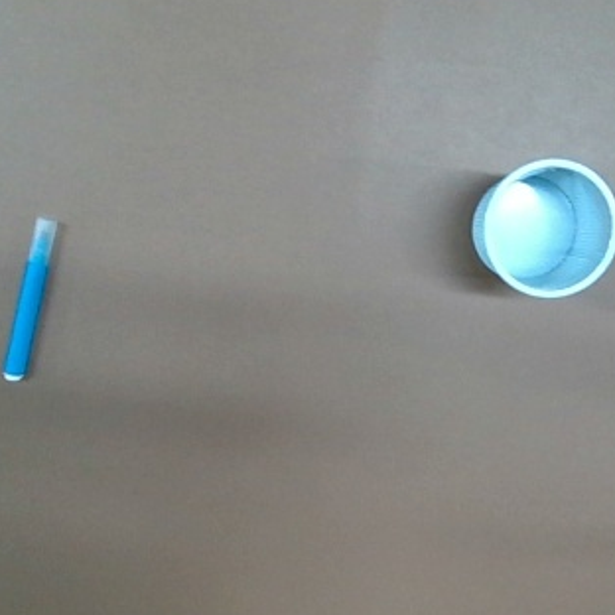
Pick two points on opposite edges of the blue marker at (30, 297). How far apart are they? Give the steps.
Physical size: about 13.0 cm
Edges: (13, 378), (47, 218)
Size in pixels = sqrt((47 - 13)^2 + (378 - 218)^2) = 164 px
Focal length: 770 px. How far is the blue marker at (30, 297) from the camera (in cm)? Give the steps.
Depth = focal length * physical size / size in pixels = 770 * 13.0 / 164 = 61.0 cm
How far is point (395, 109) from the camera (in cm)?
57.1
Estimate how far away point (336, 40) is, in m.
0.56
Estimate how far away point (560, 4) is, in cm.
55.5
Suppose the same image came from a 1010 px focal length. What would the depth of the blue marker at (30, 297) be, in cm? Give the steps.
Depth = focal length * physical size / size in pixels = 1010 * 13.0 / 164 = 80.1 cm
